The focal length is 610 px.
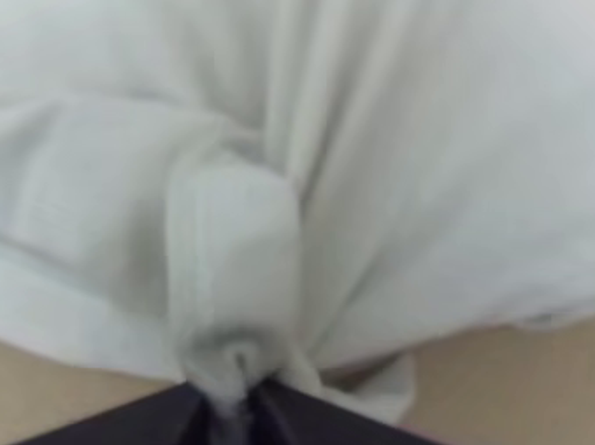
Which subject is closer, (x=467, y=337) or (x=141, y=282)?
(x=141, y=282)

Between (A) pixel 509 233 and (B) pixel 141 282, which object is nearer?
(B) pixel 141 282

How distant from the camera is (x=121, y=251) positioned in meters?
0.153

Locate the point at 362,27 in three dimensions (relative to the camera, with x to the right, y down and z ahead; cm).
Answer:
(1.9, -5.6, 16.8)

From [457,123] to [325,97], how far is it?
4.0 cm

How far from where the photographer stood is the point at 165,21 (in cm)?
16.1

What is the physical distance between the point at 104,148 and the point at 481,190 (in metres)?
0.108

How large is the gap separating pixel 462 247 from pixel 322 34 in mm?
73

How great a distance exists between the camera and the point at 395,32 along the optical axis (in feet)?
0.556

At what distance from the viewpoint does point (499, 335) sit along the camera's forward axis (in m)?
0.175

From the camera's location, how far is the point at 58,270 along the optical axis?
0.501 feet

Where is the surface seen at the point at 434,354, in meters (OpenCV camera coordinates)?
(0.041, 0.039, 0.174)

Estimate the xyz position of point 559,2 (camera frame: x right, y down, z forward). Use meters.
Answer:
(0.087, -0.072, 0.177)

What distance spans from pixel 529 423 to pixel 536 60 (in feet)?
0.374

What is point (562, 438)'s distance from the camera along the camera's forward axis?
178 mm

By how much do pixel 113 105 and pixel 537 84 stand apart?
0.419ft

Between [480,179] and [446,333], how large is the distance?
0.152 ft

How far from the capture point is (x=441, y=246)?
0.563 ft

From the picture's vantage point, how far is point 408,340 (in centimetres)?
17.1

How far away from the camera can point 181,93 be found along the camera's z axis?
162 millimetres

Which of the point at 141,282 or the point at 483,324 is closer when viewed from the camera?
the point at 141,282
